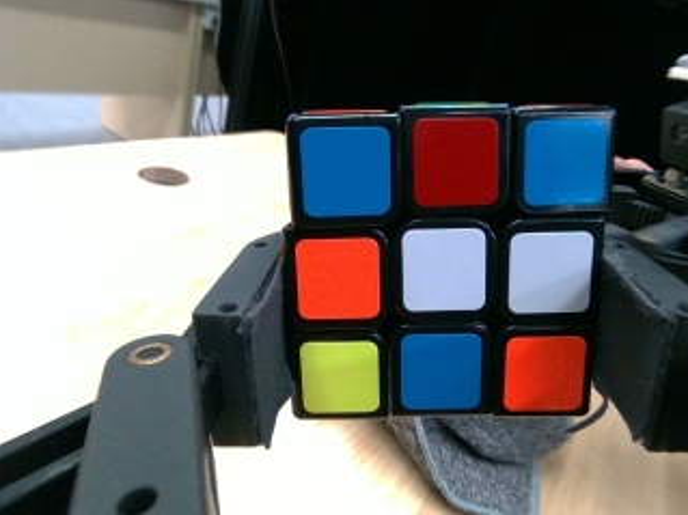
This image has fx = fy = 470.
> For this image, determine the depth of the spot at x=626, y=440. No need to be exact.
around 31 cm
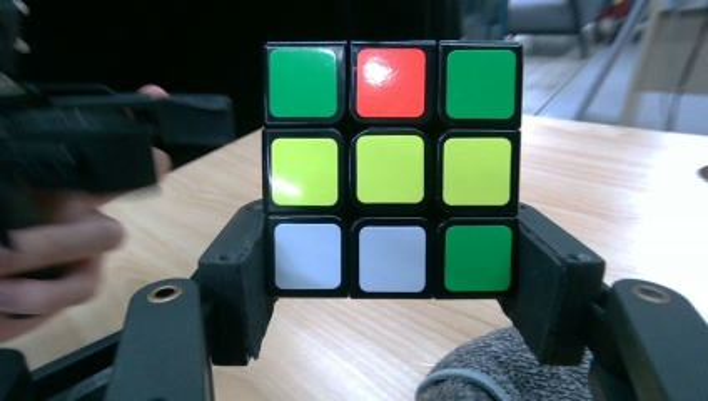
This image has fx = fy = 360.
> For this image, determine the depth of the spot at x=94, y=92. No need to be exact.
around 19 cm
